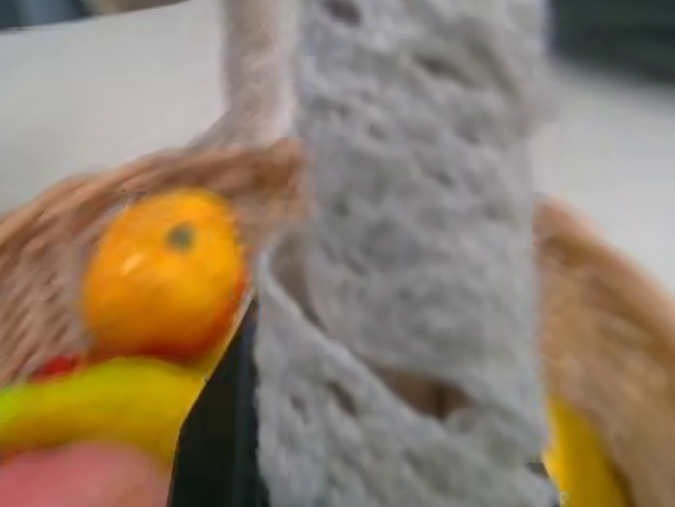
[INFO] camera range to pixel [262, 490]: 62 millimetres.
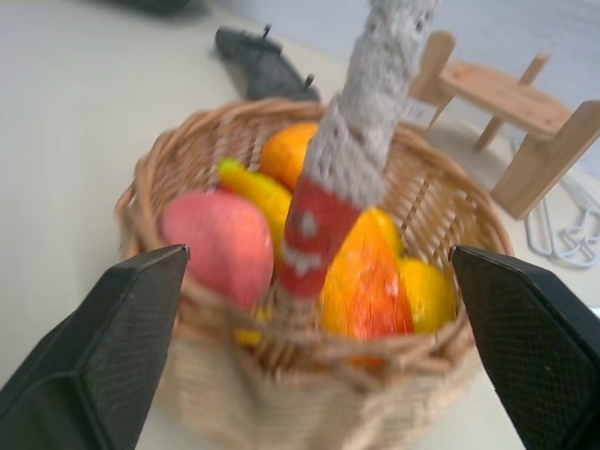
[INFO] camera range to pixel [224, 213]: 183 millimetres.
